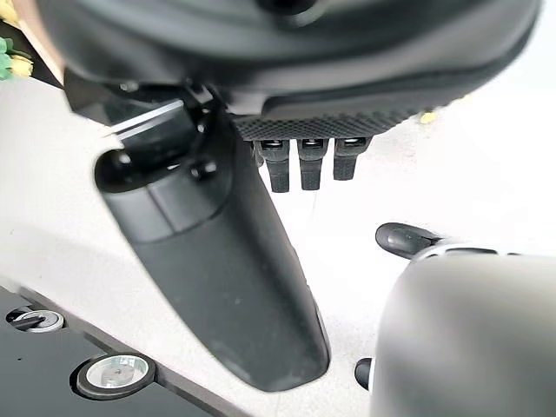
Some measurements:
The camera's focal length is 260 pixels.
depth order point 500,334 vs point 297,300 - farther: Point 500,334.
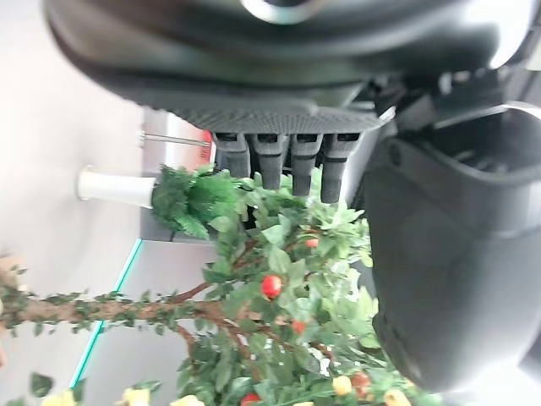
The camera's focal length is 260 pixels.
depth order point 368,200 vs point 485,195 - farther: Point 368,200.
